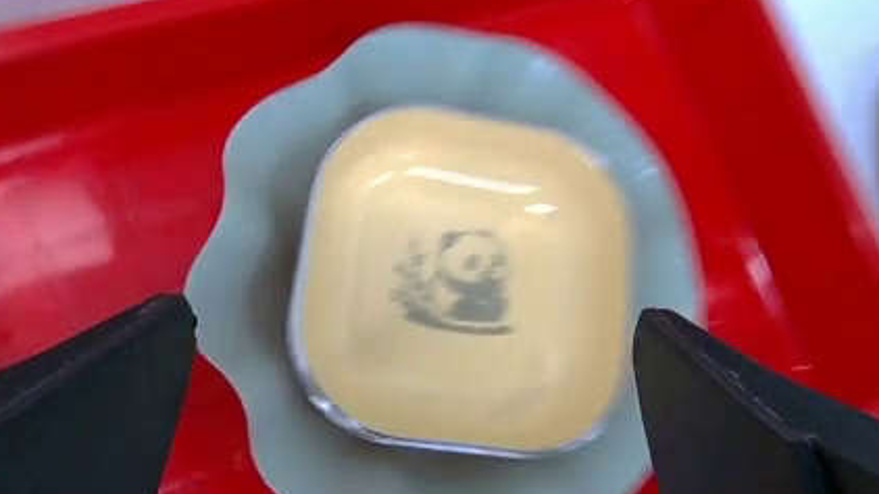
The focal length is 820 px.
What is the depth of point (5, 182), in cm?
35.4
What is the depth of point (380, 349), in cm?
35.4
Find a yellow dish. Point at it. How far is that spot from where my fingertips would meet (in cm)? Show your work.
Where the fingertips would meet: at (408, 320), depth: about 14.9 cm
Yellow dish: at (463, 292), depth: about 37.5 cm
Ahead = object depth - fingertip depth = 37.5 - 14.9 = 22.6 cm
Right of the fingertips: about 1.6 cm
Down from the fingertips: about 1.3 cm
Straight-line distance = sqrt(ahead^2 + right^2 + down^2) = sqrt(22.6^2 + 1.6^2 + 1.3^2) = 22.7 cm
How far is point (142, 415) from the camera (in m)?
0.13
